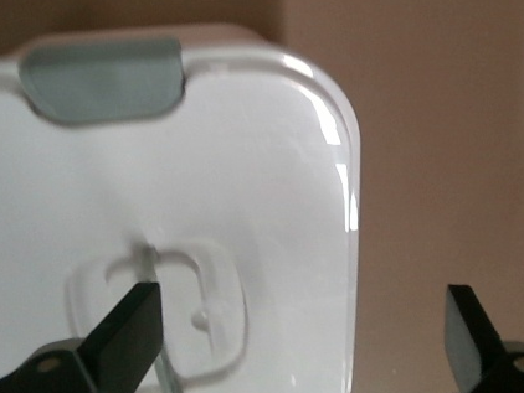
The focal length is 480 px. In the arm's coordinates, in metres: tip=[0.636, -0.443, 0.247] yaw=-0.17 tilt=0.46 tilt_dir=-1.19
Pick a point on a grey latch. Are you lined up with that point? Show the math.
Grey latch: at (107, 78)
Where the gripper would land: (266, 168)
Error right in the picture ≈ -0.065 m
Error up in the picture ≈ 0.057 m
Picture right, in the arm's axes = (cos(yaw), sin(yaw)) = (cos(-0.17), sin(-0.17)) = (0.986, -0.169)
Picture up, in the arm's axes = (-sin(yaw), cos(yaw)) = (0.169, 0.986)
Move = error right × picture right + error up × picture up = -0.065 × (0.986, -0.169) + 0.057 × (0.169, 0.986) = (-0.054, 0.067) m
Goal = tip + move = (0.636, -0.443) + (-0.054, 0.067) = (0.582, -0.376) m
Distance to move = √((-0.054)² + 0.067²) = 0.086 m
Lined up (within 0.02 m)? 0.086 ≥ 0.02, so no
